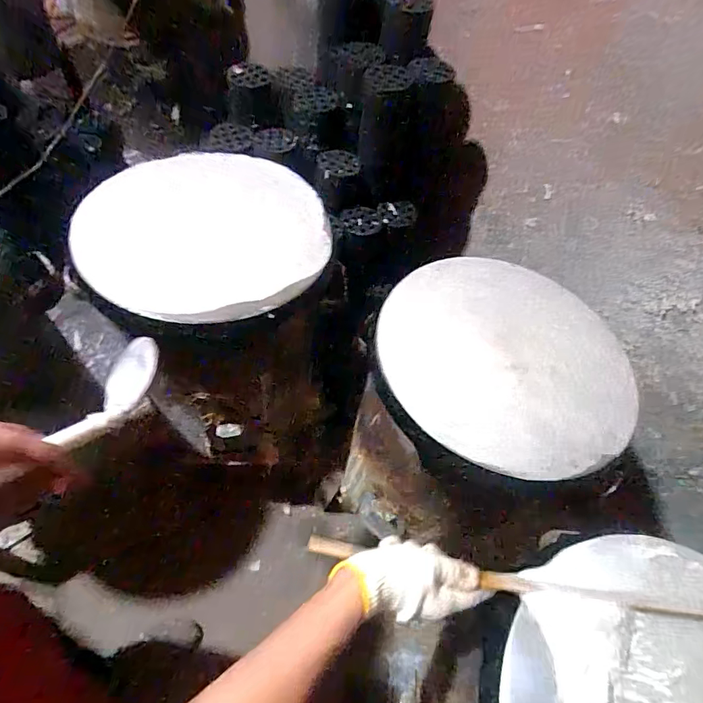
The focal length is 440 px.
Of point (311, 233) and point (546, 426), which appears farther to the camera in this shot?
point (311, 233)

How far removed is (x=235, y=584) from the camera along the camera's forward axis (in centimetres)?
113.8

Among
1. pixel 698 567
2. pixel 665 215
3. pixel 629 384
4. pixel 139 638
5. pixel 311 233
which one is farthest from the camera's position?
pixel 139 638

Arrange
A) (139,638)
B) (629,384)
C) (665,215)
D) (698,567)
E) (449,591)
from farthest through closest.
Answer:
1. (139,638)
2. (665,215)
3. (629,384)
4. (698,567)
5. (449,591)

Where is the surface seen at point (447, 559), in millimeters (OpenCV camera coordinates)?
(94, 205, 432)

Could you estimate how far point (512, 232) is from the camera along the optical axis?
114.8cm

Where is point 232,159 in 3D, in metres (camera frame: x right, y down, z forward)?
(-0.211, -0.339, 0.774)

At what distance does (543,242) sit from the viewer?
1.11 metres

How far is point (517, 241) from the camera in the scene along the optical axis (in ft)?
3.78

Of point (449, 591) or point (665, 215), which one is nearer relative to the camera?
point (449, 591)

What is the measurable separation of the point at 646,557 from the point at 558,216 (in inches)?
31.57

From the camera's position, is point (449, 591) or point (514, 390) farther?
point (514, 390)

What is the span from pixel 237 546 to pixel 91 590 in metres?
0.34

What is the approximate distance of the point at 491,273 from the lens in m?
0.69

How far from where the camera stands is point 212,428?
810 millimetres

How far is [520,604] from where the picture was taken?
1.484 ft

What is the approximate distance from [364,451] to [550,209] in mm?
747

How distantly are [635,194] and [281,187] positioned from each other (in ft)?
2.39

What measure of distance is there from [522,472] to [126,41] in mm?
1712

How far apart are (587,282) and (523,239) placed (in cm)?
19.3

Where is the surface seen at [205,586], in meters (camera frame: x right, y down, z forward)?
(-0.357, 0.574, 1.068)

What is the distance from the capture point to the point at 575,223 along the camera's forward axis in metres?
1.03

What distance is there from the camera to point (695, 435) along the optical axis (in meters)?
1.03
